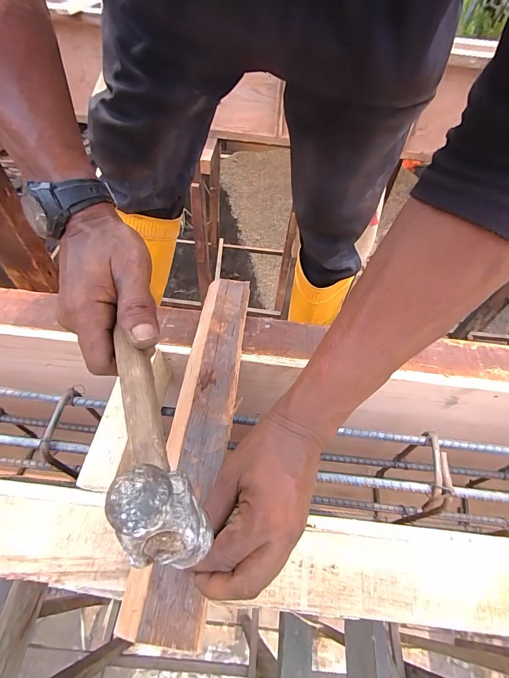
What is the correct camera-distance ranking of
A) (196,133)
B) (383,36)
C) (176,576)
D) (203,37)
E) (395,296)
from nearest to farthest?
(395,296) → (176,576) → (383,36) → (203,37) → (196,133)

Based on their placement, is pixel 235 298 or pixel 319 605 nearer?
pixel 319 605

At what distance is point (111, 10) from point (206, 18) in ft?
0.374

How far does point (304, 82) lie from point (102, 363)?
1.198ft

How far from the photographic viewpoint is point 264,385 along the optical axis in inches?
16.41

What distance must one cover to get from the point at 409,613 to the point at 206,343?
0.298m

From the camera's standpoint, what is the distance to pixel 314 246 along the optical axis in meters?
0.509

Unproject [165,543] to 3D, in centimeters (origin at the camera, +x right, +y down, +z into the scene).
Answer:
(-3.8, 8.8, 14.2)

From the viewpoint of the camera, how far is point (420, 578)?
10.81 inches

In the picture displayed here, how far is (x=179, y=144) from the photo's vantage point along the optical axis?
18.48 inches

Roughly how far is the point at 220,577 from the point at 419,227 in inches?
10.64

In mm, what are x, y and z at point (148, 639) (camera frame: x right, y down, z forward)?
(-74, 210, 231)

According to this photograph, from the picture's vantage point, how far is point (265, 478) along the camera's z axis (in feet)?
0.780

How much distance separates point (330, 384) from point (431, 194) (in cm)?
14.3

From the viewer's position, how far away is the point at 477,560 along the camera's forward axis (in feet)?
0.939

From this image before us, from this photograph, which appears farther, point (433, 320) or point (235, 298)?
point (235, 298)

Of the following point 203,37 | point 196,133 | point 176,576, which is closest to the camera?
point 176,576

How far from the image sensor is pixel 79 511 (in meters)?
0.291

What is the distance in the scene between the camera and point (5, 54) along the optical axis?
0.216 meters

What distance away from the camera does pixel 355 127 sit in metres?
0.384

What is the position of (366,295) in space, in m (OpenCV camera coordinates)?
(0.078, -0.030, 0.231)

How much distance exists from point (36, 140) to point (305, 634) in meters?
0.735

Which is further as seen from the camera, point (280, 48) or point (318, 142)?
point (318, 142)
